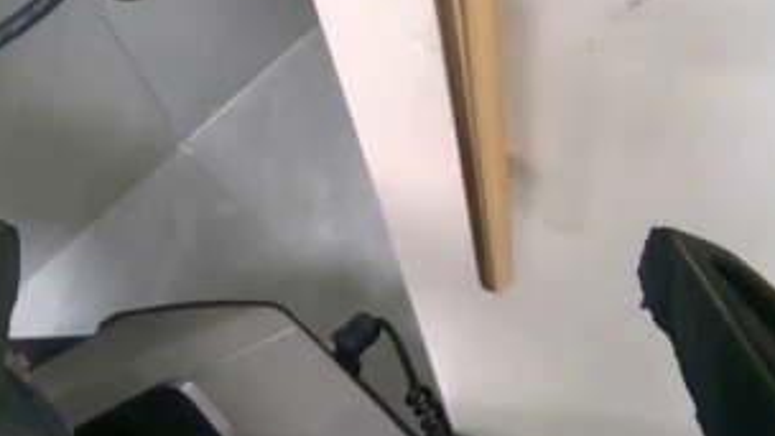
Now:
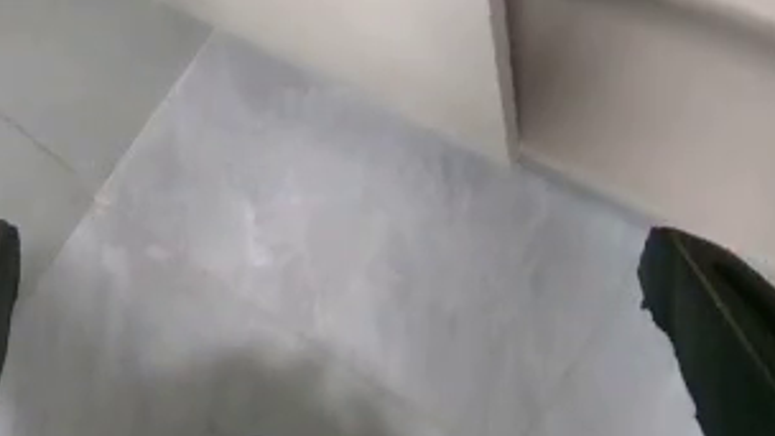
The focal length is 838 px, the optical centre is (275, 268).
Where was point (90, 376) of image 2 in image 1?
[154, 283]
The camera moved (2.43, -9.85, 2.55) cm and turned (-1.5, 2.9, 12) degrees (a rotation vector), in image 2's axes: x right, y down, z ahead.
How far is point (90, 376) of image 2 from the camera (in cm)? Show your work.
Match in image 1: (154, 283)
Lens distortion: small
Corrected for the turn = (154, 283) rotated by (1.5, -2.9, -12) degrees = (114, 291)
Parallax in y = 291 - 376 = -85 px
Pixels from centre = 291 - 268 = 23 px
Depth = (focal length * move down - pixels from centre * move ahead) / parallax = (838 * (-9.85) - 23 * 2.55) / (-85) = (-8254.3 - 58.65) / (-85) = -8312.95 / (-85) = 97.8 cm
